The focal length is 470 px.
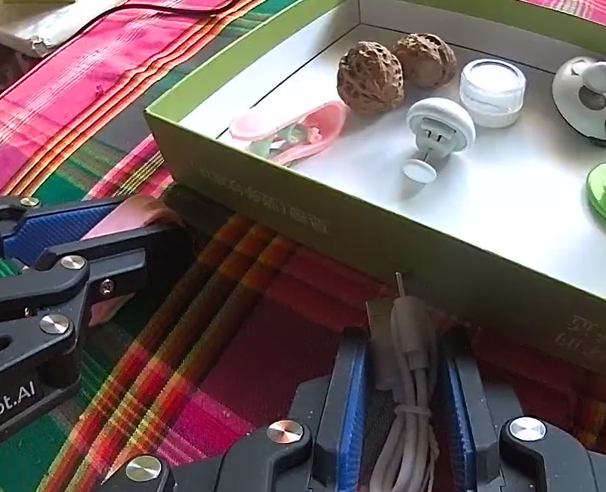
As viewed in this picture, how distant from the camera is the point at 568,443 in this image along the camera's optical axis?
0.221 ft

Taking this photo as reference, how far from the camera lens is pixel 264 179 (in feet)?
0.44

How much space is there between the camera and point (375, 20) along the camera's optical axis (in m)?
0.23

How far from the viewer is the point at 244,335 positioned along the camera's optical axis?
0.14 metres

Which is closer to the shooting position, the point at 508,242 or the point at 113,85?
the point at 508,242

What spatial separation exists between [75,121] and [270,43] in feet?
0.41

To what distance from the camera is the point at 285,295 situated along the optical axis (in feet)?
0.48

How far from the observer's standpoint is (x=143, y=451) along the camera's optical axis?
4.78 inches

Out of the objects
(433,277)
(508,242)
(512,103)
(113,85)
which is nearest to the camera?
(433,277)

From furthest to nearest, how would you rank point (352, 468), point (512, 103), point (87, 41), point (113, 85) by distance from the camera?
point (87, 41), point (113, 85), point (512, 103), point (352, 468)

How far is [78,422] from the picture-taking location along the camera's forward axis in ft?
0.43

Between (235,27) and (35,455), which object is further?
(235,27)

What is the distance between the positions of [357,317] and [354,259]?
0.02 m

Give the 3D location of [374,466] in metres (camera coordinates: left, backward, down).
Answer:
(-0.016, -0.110, 0.057)

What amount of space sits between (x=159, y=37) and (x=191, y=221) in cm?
17.8

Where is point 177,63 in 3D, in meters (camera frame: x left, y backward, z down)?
(0.076, -0.250, -0.103)

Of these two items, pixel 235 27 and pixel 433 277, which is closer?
pixel 433 277

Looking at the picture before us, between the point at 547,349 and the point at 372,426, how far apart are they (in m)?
0.05

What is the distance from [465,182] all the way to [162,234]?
10.5 centimetres

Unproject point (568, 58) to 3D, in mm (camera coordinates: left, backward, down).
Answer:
(-120, -177, -88)

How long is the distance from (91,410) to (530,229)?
0.16 meters

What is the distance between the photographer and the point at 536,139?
16.5 centimetres

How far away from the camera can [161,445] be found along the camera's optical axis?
0.12 metres
